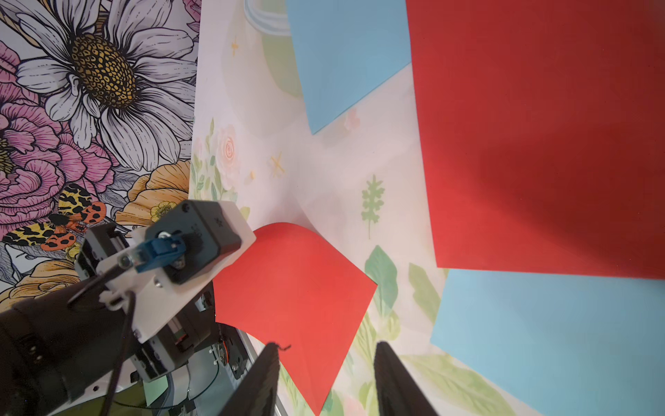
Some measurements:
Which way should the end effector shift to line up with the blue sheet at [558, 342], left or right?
I'd say right.
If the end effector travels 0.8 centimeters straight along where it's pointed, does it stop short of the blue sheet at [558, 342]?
Yes.
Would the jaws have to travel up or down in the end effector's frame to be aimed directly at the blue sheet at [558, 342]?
Shift down.
